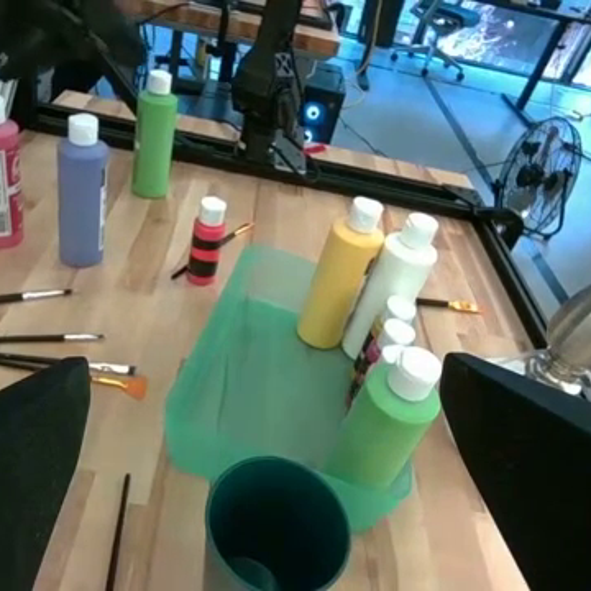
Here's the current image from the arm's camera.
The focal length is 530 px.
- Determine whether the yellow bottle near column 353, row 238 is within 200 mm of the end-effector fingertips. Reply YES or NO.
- NO
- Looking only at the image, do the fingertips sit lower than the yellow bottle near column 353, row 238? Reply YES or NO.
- YES
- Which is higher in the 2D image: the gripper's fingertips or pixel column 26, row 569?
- the gripper's fingertips
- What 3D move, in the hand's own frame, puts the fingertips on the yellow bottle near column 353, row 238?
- 100 mm right, then 68 mm down, then 365 mm forward
